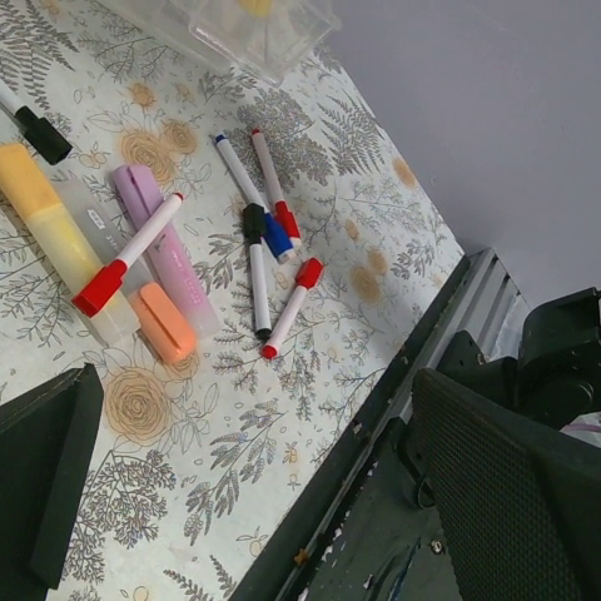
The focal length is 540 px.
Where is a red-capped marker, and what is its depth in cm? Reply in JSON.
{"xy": [311, 268], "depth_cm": 41.8}
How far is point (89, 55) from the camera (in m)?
0.37
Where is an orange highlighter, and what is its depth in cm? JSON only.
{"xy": [167, 331], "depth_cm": 29.8}
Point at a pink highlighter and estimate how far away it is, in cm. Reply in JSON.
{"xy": [134, 178], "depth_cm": 32.6}
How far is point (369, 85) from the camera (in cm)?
69.2
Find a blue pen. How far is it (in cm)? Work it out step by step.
Position in the image: (278, 243)
Edges: (223, 134), (287, 259)
Apparent size = √((287 - 223)² + (259 - 134)²) = 140 px
Actual size ≈ 10.9 cm
Depth = focal length · actual size / apparent size = 540 · 10.9 / 140 = 42.0 cm
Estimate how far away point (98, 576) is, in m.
0.24
